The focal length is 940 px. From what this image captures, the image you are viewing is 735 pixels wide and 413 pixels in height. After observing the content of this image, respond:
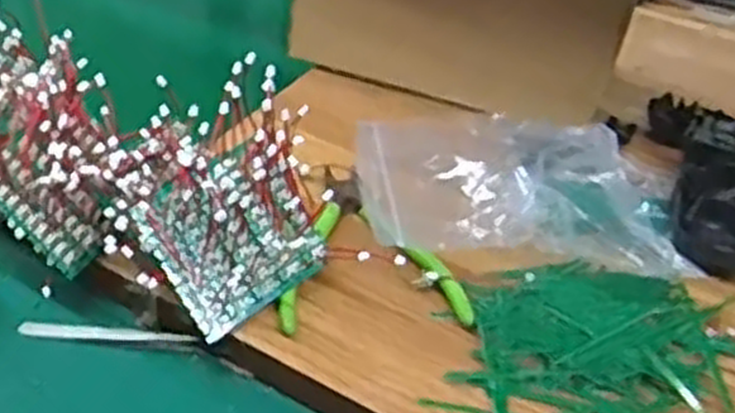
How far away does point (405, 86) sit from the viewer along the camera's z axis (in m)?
0.707

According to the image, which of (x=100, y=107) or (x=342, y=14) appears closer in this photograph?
(x=100, y=107)

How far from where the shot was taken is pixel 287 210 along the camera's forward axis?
1.685 ft

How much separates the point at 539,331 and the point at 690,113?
26.1 cm

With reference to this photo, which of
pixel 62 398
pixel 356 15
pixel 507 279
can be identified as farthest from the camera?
pixel 356 15

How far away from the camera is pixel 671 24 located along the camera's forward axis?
81.1 cm

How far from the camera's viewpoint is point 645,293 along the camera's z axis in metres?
0.549

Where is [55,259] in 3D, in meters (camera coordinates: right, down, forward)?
(-0.175, 0.030, 0.510)

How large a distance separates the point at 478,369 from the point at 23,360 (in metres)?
0.249

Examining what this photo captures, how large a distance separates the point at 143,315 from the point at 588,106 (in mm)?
327

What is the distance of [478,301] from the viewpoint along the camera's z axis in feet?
1.730

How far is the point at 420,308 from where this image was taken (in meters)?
0.525

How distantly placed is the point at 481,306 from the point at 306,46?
285 mm

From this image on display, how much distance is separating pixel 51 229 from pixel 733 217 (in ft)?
1.293

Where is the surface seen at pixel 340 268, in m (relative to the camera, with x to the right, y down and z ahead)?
(-0.016, 0.036, 0.541)

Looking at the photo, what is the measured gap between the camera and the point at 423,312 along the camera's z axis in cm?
52.2

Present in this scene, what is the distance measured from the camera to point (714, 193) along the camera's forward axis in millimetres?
599

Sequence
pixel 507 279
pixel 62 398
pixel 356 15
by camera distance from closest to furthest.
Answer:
pixel 62 398 < pixel 507 279 < pixel 356 15

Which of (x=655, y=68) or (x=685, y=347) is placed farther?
(x=655, y=68)

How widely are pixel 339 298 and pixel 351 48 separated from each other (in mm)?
250

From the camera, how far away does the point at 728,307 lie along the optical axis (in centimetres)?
54.8

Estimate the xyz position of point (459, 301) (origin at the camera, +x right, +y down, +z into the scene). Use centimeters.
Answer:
(5.0, 5.2, 52.4)
